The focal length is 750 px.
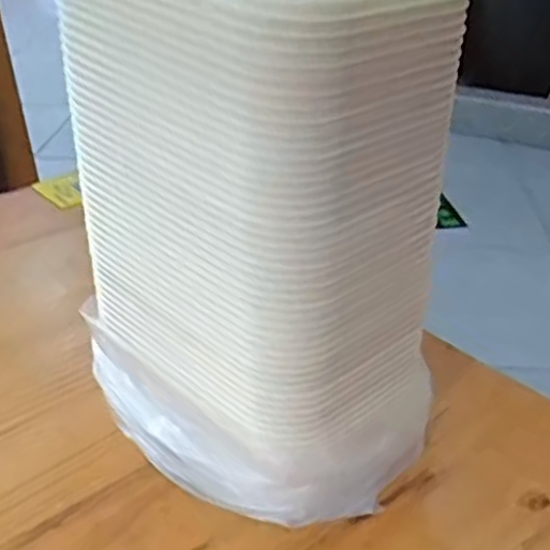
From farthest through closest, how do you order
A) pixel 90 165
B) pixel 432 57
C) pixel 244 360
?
pixel 90 165
pixel 244 360
pixel 432 57

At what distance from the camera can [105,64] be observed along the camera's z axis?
41.8 centimetres

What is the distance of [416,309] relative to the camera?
1.437 feet

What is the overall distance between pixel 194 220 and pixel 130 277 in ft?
0.224

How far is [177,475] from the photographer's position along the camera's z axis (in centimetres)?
45.8

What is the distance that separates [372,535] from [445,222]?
7.821ft

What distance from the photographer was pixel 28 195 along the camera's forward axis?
83.4 centimetres

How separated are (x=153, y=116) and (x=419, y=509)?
26.9cm

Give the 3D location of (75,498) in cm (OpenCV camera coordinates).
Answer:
(-11.8, 13.3, 45.0)

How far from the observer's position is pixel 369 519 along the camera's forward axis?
1.394 ft

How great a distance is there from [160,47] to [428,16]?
0.138 metres

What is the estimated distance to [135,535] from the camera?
42.6 cm

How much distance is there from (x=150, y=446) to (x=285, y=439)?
0.109 metres

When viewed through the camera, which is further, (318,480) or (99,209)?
(99,209)

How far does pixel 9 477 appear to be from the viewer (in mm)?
467

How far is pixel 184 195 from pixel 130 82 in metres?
0.066

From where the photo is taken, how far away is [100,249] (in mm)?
478

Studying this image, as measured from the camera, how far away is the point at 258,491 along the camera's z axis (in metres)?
0.420

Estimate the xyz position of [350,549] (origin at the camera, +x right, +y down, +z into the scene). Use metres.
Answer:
(0.042, 0.152, 0.410)

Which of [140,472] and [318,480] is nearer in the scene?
[318,480]

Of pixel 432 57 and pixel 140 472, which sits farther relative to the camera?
pixel 140 472

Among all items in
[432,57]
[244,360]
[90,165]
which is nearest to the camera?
[432,57]

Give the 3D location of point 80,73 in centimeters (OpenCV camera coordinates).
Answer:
(-10.6, -11.0, 42.7)
